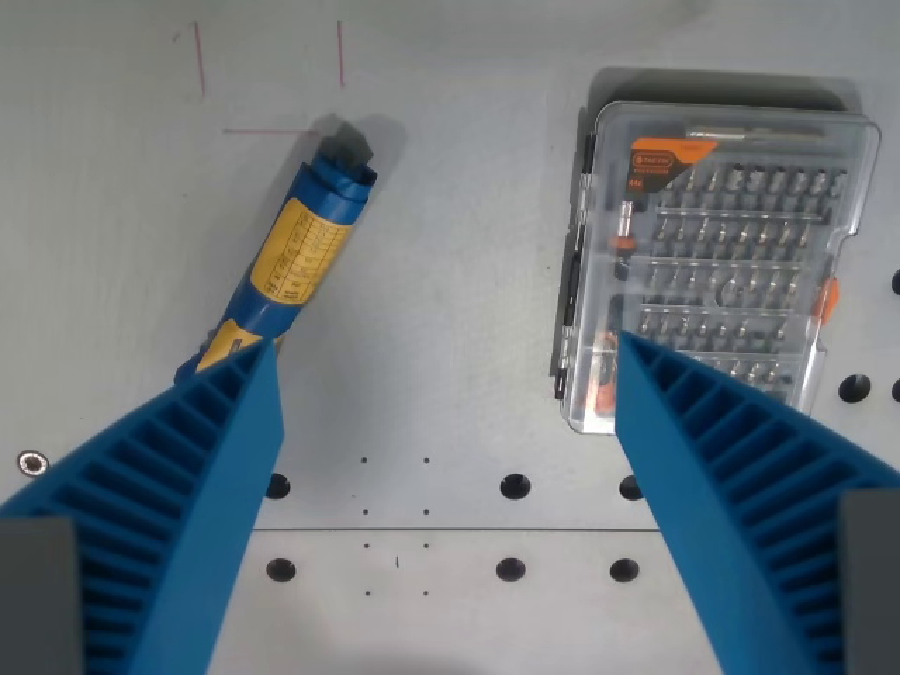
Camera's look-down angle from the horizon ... 65 deg
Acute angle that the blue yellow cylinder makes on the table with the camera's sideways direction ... 56 deg
